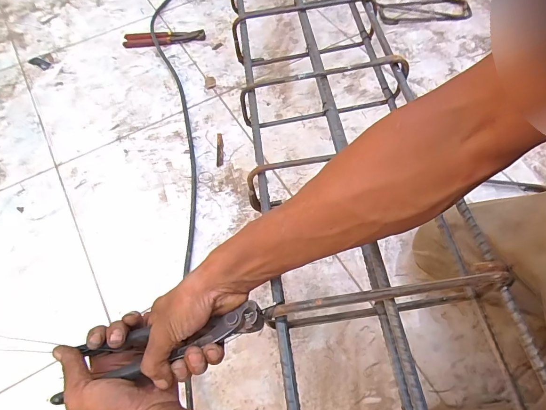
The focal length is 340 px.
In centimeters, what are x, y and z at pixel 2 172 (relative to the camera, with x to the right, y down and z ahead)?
(-57.9, -6.9, 73.5)

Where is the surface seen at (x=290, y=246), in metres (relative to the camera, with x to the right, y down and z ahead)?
(0.015, 0.037, 0.305)

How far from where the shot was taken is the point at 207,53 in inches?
35.46

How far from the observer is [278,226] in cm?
30.8

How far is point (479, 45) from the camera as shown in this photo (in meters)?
0.90

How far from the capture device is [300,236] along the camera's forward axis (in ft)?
0.98

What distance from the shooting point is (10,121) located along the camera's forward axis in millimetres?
795

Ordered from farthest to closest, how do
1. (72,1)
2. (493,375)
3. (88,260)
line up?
(72,1) > (88,260) > (493,375)

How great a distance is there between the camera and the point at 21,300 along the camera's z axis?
0.61m

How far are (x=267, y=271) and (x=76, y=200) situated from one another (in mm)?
557

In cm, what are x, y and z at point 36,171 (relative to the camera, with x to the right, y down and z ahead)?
(-51.0, -7.2, 73.9)

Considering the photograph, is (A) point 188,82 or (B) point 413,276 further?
(A) point 188,82

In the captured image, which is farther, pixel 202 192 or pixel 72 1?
pixel 72 1

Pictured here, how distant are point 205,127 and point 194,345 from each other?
56.7 cm

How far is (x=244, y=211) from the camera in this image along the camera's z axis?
2.257ft

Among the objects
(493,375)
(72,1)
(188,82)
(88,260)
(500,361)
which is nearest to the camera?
(500,361)

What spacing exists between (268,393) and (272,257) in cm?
33.5

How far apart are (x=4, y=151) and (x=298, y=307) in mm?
781

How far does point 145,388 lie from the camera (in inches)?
13.14

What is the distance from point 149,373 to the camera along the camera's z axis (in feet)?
1.03

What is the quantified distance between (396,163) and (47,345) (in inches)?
24.31

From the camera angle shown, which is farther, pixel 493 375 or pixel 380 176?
pixel 493 375

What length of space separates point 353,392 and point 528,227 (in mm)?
343
